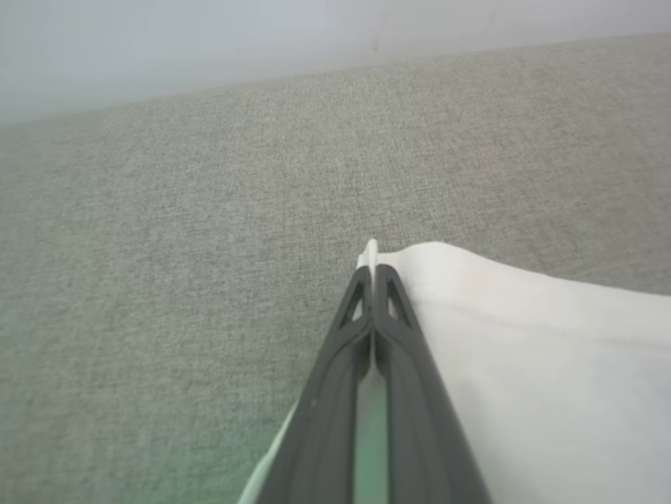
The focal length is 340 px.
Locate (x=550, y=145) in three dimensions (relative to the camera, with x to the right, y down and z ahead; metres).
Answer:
(0.085, -0.043, 0.127)

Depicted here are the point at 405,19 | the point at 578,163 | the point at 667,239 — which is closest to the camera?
the point at 667,239

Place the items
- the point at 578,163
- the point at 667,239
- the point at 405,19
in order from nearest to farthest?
the point at 667,239 < the point at 578,163 < the point at 405,19

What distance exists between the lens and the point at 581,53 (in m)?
0.158

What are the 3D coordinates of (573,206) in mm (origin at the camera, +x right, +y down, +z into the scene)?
(83, -16, 110)

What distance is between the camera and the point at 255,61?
0.334 meters

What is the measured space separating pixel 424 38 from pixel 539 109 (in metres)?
0.237

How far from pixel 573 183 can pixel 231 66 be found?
1.069 feet

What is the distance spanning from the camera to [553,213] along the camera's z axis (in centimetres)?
11.0

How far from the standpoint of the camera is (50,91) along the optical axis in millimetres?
339

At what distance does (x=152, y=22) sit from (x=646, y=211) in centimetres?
37.0

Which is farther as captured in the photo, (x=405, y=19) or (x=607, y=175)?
(x=405, y=19)

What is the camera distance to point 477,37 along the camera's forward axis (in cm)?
32.6

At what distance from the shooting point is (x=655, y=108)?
131mm

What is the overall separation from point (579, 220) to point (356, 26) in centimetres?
29.0

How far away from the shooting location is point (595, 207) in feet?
0.358

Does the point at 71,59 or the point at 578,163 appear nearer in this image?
the point at 578,163

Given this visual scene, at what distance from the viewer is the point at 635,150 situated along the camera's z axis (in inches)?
4.72

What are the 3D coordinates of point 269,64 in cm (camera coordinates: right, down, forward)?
(-6.2, -18.0, 33.8)

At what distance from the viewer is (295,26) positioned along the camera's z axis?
12.19 inches

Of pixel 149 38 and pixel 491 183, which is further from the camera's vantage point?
pixel 149 38

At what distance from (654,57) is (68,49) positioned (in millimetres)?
427
